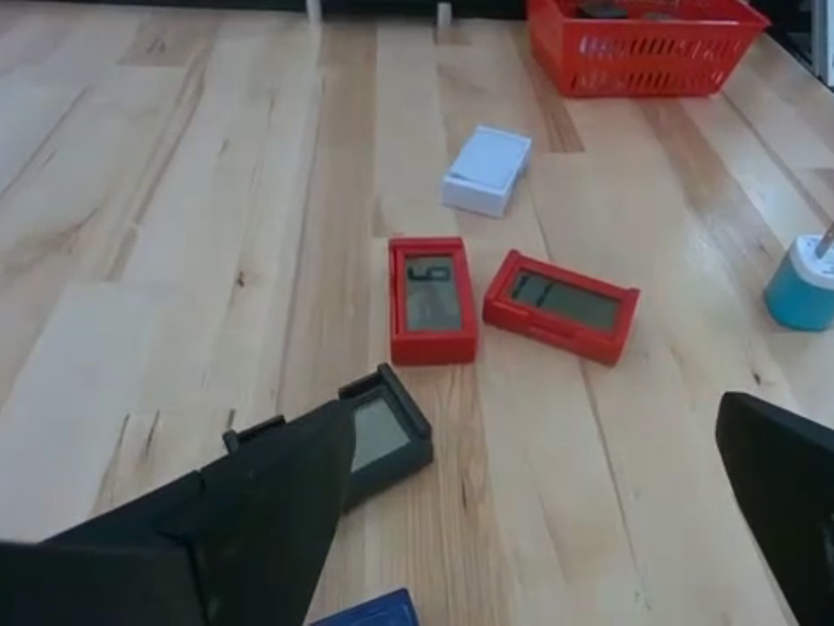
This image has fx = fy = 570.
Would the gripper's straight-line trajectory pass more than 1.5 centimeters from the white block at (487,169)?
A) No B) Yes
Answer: B
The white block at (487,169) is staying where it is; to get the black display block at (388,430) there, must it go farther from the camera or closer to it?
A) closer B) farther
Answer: B
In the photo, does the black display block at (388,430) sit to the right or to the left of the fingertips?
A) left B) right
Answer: A
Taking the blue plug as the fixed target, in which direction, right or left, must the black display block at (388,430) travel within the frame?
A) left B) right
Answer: B
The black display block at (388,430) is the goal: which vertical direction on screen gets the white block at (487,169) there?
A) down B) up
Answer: A
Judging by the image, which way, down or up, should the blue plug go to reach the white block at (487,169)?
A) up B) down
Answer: A
